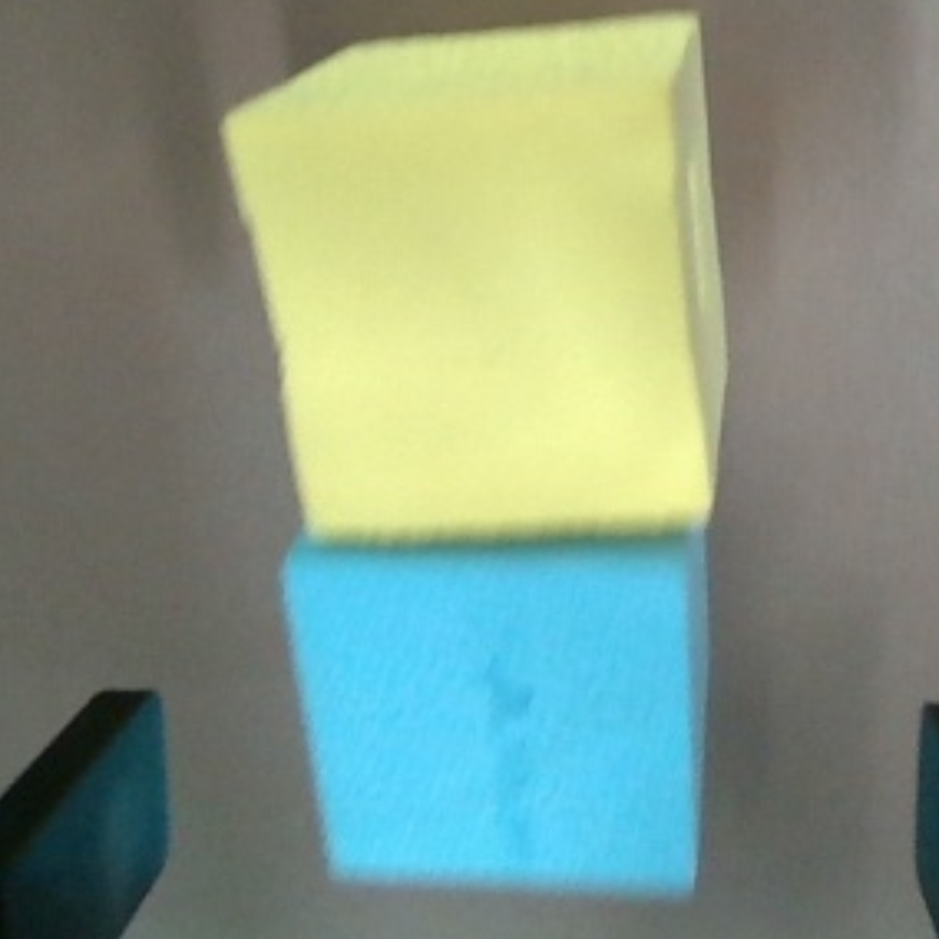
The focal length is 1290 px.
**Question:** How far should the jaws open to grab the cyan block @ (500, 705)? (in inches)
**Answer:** It's about 2.3 inches across.

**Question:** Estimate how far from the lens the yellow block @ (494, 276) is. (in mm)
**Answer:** I'd say 163 millimetres.

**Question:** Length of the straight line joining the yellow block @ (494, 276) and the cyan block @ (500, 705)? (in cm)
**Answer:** It comes to 6.6 centimetres.

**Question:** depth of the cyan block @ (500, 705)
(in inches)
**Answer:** Around 7.3 inches.

